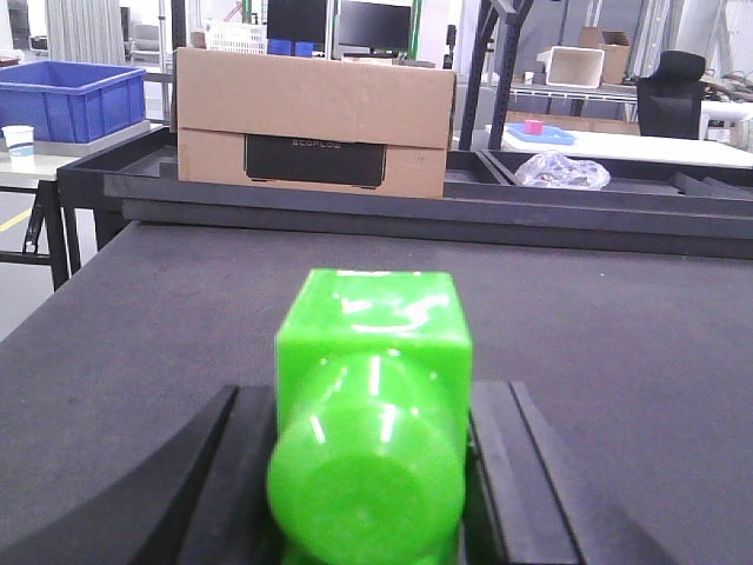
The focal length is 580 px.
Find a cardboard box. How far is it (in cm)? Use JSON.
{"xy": [312, 124], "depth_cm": 96.6}
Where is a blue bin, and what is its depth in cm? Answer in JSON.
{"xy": [65, 99], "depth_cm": 143.5}
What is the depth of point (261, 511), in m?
0.086
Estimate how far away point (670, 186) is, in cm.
183.0
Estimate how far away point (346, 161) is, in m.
0.989
